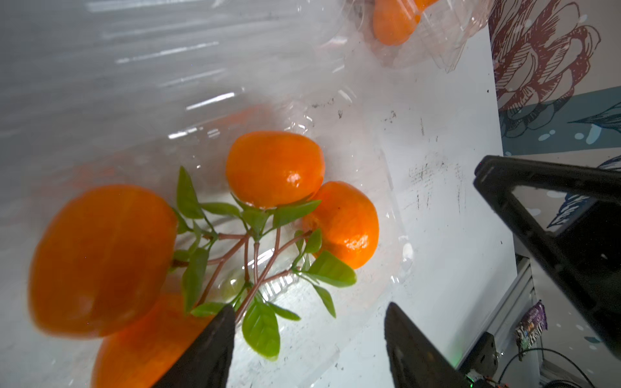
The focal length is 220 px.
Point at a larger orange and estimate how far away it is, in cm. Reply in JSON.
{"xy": [275, 160], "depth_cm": 12.0}
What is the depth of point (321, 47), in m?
0.198
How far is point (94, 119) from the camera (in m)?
0.124
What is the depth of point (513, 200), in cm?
10.4
